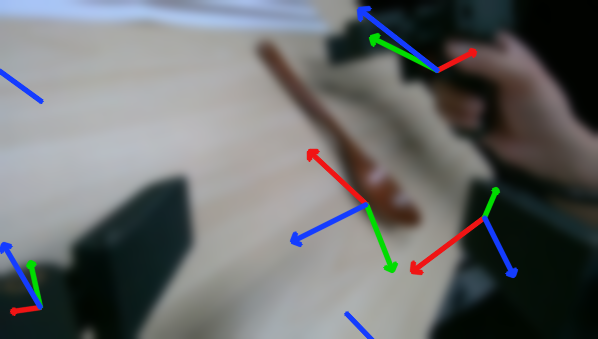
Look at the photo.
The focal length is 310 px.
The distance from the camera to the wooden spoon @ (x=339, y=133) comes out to 0.23 m.
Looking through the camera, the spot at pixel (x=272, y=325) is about 0.14 m away.
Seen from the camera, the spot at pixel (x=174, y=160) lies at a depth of 0.15 m.
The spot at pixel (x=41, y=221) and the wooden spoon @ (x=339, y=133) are 0.18 m apart.
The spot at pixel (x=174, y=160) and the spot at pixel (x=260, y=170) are 0.05 m apart.
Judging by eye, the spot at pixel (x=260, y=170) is 0.18 m from the camera.
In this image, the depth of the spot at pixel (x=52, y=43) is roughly 0.15 m.
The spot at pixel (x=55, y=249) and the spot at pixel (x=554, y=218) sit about 0.15 m from each other.
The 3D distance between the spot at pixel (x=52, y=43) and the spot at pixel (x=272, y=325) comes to 0.17 m.
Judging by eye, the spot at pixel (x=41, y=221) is 0.11 m from the camera.
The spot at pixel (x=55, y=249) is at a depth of 0.11 m.
